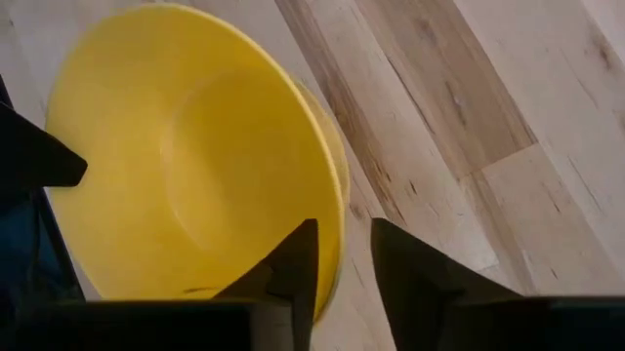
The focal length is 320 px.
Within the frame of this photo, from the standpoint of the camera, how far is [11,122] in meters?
0.10

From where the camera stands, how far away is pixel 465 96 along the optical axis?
0.562ft

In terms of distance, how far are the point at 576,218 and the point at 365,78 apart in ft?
0.44

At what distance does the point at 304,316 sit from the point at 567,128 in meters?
0.16

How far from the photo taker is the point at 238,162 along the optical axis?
0.14 m

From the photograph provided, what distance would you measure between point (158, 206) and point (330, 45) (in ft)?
0.45

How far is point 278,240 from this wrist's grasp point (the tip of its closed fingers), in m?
0.04

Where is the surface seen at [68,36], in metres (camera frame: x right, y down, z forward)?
(-0.246, -0.139, 0.306)

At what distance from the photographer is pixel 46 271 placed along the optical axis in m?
0.31

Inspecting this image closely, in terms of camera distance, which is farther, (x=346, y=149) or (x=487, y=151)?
(x=346, y=149)

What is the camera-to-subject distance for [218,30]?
102 millimetres

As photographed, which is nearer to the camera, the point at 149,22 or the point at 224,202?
the point at 149,22

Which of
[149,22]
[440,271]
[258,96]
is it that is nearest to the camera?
[440,271]

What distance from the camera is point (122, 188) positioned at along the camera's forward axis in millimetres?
139

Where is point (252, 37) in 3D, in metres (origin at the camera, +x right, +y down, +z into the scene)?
(-0.048, -0.100, 0.223)

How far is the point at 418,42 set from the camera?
0.588ft

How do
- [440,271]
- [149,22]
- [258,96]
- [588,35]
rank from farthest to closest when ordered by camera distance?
[588,35] > [258,96] > [149,22] > [440,271]

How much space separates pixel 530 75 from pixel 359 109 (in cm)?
9.0

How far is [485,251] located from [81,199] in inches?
7.71

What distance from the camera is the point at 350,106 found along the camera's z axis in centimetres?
19.7

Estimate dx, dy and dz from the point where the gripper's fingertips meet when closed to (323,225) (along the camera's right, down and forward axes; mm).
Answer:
(-9, 0, 10)

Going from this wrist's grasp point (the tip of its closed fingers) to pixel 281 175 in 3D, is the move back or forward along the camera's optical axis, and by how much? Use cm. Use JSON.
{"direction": "forward", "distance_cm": 2.5}

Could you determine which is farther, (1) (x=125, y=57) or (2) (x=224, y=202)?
(2) (x=224, y=202)

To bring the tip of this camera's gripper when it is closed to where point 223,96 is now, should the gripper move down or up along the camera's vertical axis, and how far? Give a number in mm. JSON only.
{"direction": "up", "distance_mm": 53}

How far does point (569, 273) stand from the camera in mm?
157

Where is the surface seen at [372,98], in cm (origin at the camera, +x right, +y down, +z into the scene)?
(3.2, -4.8, 19.1)

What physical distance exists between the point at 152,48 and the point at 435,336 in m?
0.13
